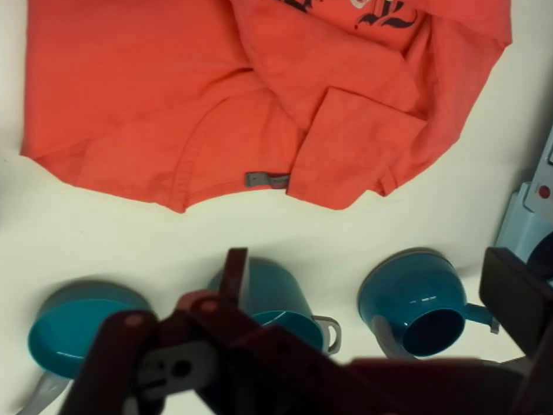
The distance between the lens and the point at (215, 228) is 41 centimeters.
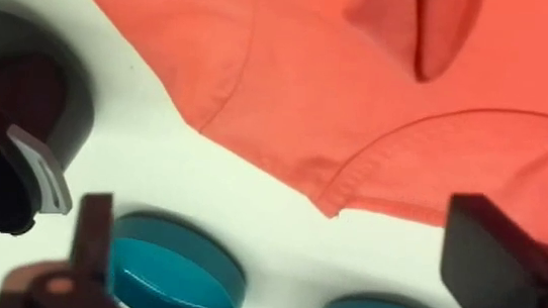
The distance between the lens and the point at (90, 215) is 14 centimeters.
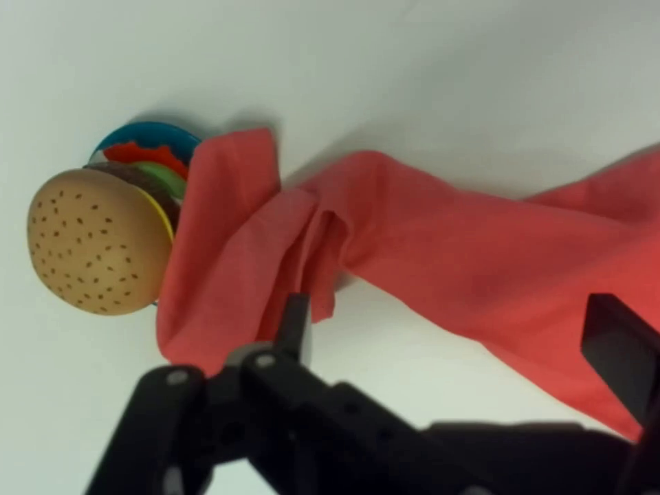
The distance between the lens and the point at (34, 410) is 34 centimeters.
